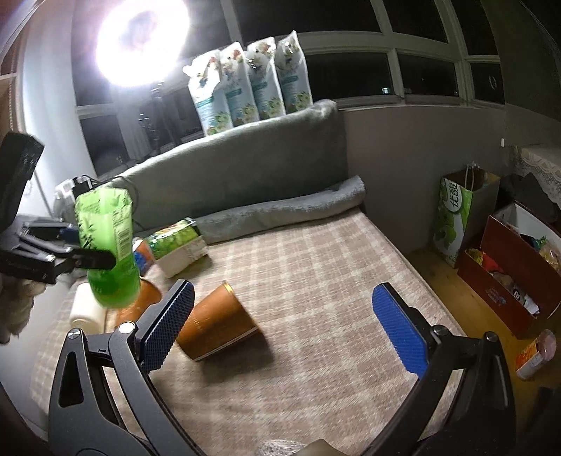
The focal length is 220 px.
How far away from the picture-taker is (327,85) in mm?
1005

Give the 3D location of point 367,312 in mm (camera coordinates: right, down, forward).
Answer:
(95, 101, 213)

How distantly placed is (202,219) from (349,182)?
29.8 cm

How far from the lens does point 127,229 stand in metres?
0.16

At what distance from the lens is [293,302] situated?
0.26 meters

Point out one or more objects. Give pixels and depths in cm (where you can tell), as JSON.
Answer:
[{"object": "green paper bag", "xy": [452, 225], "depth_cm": 44.1}, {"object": "grey sofa backrest", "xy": [245, 158], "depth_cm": 39.9}, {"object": "red box", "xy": [510, 270]}, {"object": "wooden floor", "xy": [438, 267], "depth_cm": 49.2}, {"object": "checked beige cover", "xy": [316, 281], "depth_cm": 27.9}]

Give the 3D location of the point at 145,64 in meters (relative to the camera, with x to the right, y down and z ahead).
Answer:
(-0.334, -0.386, 0.342)

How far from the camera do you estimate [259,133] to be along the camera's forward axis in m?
0.38

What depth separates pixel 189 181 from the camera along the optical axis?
1.336 ft

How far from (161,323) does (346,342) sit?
0.18 metres

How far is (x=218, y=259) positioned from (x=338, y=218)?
23.2 cm

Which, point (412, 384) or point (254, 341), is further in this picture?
point (254, 341)

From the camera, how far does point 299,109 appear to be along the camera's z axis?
18.53 inches

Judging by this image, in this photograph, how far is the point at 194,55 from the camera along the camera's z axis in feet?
2.67

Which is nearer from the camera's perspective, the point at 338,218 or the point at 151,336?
the point at 151,336

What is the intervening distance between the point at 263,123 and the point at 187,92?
2.946ft

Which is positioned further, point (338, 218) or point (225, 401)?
point (338, 218)

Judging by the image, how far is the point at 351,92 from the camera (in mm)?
1029
